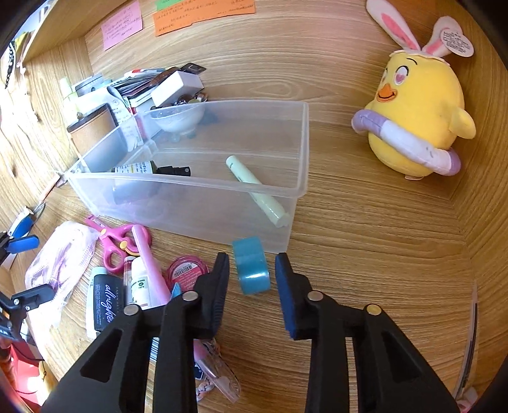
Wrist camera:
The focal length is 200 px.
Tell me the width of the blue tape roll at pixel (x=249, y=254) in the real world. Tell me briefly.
Just about 19mm.
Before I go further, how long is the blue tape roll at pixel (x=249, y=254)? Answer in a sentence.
I make the blue tape roll at pixel (x=249, y=254) about 37mm.
